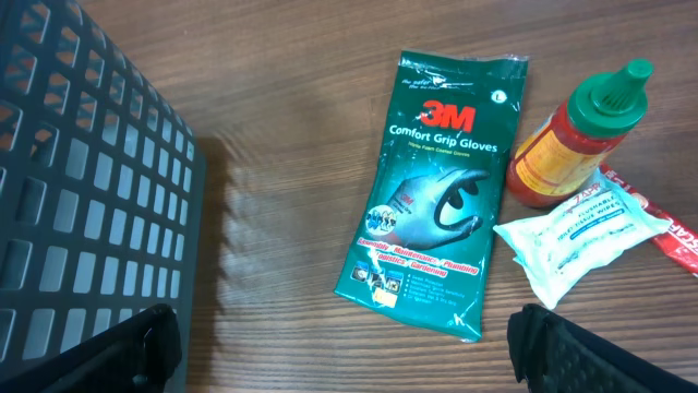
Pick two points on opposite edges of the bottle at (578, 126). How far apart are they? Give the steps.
Actual span ~ 4.6 cm
Opposite edges: (559, 107), (607, 154)
Span in the image = sqrt((607 - 559)**2 + (154 - 107)**2) = 67 px
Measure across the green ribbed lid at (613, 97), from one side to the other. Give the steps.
Actual span ~ 3.9 cm
Opposite edges: (604, 74), (627, 131)
Span in the image = sqrt((627 - 604)**2 + (131 - 74)**2) = 61 px
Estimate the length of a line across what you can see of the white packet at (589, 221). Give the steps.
Actual span ~ 11.1 cm
Opposite edges: (523, 267), (630, 194)
Span in the image = sqrt((630 - 523)**2 + (267 - 194)**2) = 130 px
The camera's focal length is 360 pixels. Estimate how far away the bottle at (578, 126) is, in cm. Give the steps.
Distance from the camera = focal length * actual span / span in the image = 360 * 4.6 / 67 = 24.7 cm
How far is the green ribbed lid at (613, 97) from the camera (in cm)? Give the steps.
Distance from the camera = focal length * actual span / span in the image = 360 * 3.9 / 61 = 23.0 cm
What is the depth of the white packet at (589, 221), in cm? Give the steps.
Distance from the camera = focal length * actual span / span in the image = 360 * 11.1 / 130 = 30.7 cm
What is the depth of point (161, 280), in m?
0.322
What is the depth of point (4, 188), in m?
0.190
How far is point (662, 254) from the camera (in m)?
0.318
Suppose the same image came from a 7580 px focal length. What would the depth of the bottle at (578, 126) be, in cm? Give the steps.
Distance from the camera = focal length * actual span / span in the image = 7580 * 4.6 / 67 = 520.4 cm
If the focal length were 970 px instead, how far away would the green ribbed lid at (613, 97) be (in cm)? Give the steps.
Distance from the camera = focal length * actual span / span in the image = 970 * 3.9 / 61 = 62.0 cm
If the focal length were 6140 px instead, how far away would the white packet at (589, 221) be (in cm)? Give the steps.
Distance from the camera = focal length * actual span / span in the image = 6140 * 11.1 / 130 = 524.3 cm
